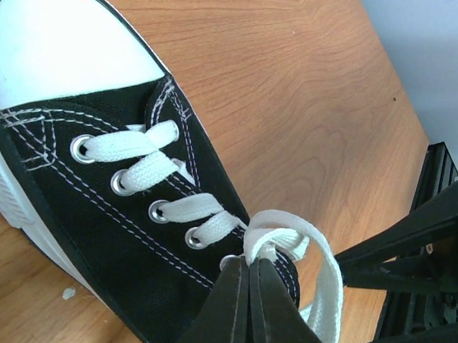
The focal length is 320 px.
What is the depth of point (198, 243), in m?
0.122
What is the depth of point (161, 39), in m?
0.196
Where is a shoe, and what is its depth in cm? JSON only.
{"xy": [105, 167], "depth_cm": 10.9}
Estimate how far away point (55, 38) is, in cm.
11.0
